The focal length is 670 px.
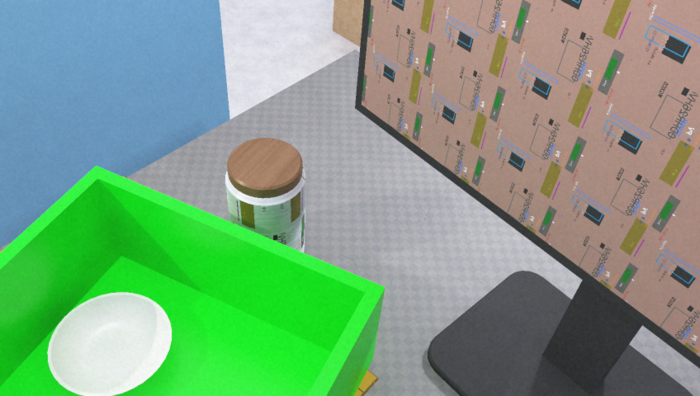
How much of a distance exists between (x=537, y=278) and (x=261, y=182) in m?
0.318

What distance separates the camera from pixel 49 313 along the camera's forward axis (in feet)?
2.057

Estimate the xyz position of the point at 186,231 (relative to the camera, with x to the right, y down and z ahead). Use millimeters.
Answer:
(-150, 31, 613)

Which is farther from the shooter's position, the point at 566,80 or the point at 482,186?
the point at 482,186

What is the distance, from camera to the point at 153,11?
44.21 inches

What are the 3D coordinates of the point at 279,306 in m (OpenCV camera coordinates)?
(-0.067, 0.103, 0.629)

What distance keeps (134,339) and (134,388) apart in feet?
0.210

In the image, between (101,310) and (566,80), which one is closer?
(566,80)

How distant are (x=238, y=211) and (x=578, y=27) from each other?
1.139 feet

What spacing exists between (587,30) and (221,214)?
0.463 meters

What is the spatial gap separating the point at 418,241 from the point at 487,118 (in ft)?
0.795

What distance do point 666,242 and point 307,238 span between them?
38.9cm

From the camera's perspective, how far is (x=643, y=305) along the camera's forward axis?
508 millimetres

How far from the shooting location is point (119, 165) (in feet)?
4.126

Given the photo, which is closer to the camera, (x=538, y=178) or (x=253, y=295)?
(x=538, y=178)

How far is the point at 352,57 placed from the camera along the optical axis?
3.236 ft

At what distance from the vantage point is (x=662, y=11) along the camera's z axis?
0.391 m

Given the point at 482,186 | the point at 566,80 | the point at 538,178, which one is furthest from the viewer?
the point at 482,186

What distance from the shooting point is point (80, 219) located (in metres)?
0.619

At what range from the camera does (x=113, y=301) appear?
25.35 inches

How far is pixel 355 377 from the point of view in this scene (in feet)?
1.912

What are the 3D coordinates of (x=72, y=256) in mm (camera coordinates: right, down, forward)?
(-262, 55, 627)

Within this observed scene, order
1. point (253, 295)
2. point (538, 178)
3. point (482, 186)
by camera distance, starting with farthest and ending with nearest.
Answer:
point (253, 295) → point (482, 186) → point (538, 178)
